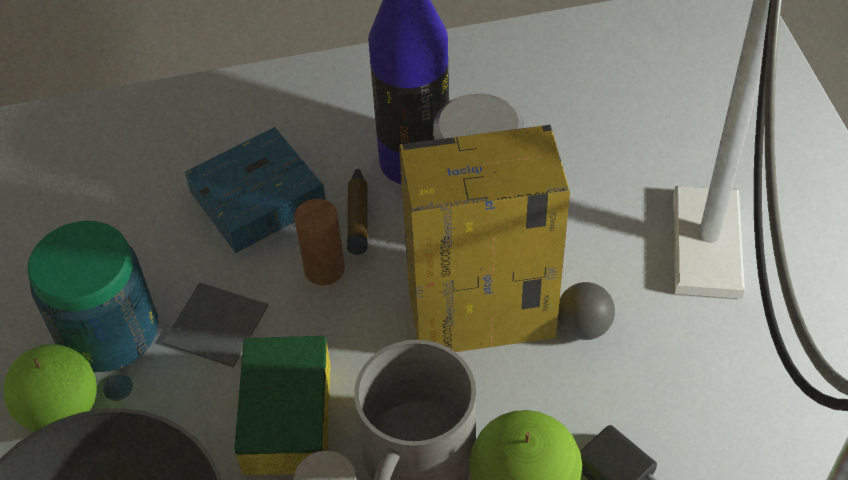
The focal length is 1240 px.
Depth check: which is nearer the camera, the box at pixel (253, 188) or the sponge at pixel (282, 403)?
sponge
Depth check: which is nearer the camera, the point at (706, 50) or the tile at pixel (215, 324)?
tile at pixel (215, 324)
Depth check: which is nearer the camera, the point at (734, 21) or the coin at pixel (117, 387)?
coin at pixel (117, 387)
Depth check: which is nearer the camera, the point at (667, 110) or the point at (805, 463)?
point at (805, 463)
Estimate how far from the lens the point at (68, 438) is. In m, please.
0.841
